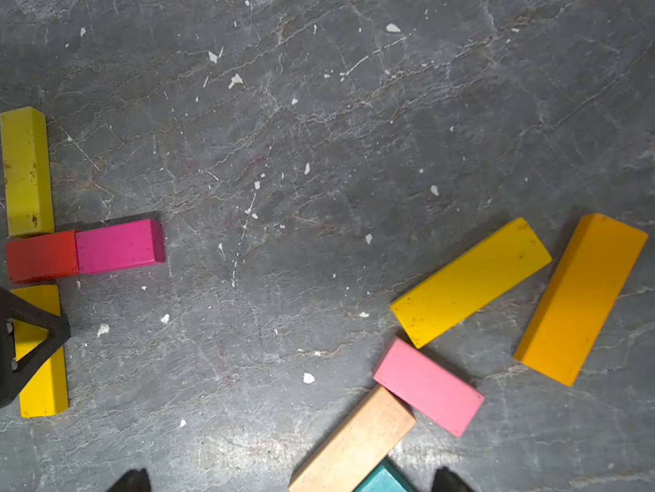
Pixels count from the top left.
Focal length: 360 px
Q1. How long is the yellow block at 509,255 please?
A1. 9.2 cm.

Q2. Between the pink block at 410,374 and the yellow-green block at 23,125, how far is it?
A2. About 32.4 cm apart.

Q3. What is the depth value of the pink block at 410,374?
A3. Somewhere near 22.1 cm.

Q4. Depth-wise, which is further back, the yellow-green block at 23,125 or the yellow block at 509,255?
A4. I'd go with the yellow-green block.

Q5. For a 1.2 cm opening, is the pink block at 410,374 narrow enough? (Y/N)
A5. N

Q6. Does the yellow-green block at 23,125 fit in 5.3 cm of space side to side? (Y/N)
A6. Y

